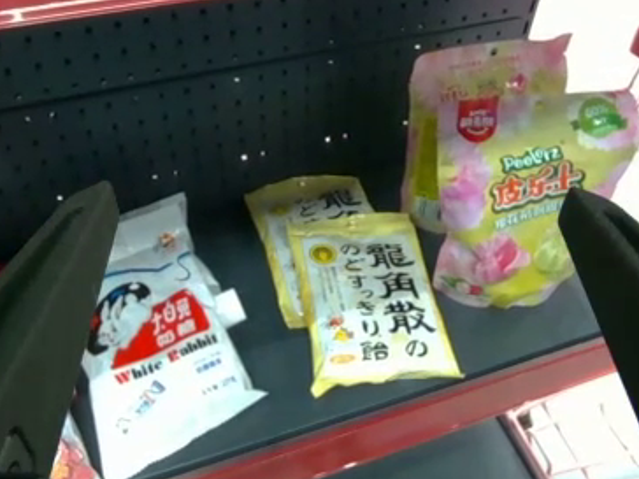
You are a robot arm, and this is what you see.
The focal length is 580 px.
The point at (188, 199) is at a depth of 0.63 m.
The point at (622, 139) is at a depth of 0.49 m.
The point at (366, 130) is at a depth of 0.66 m.
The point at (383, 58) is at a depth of 0.61 m.
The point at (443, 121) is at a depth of 0.48 m.
